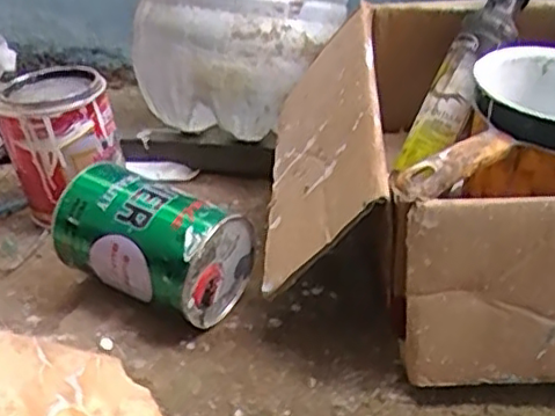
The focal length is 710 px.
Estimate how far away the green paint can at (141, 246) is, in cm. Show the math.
Edges: (58, 199), (246, 287)
True size ≈ 18.0 cm
Apparent size = sqrt((246 - 58)^2 + (287 - 199)^2) = 208 px
Depth = focal length * true size / apparent size = 710 * 18.0 / 208 = 61.4 cm
